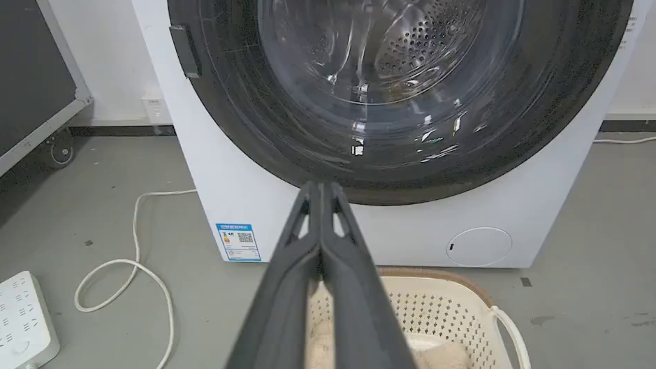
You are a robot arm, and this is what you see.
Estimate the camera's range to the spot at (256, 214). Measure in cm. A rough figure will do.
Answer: About 61 cm
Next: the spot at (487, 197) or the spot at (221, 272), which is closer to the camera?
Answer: The spot at (487, 197)
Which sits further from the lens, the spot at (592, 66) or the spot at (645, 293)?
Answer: The spot at (645, 293)
